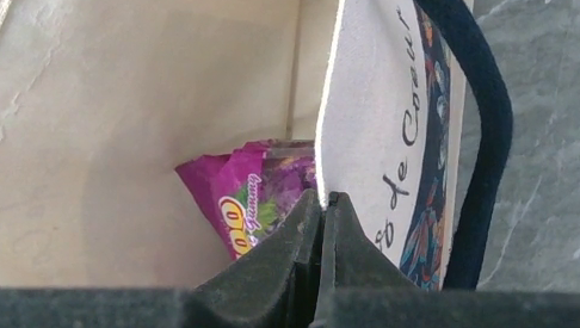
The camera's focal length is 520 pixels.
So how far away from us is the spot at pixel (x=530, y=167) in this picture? 13.4 inches, roughly.
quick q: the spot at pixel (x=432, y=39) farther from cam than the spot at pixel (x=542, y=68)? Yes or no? no
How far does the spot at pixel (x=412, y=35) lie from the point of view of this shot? I'd estimate 6.1 inches.
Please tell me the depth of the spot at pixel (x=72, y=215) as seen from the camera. Around 12.6 inches.
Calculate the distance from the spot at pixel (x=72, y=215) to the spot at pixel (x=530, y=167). Roughly 11.6 inches in a straight line.
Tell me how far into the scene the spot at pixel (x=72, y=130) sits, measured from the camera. Close to 11.9 inches.
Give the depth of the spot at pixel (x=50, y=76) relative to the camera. Looks like 11.0 inches.
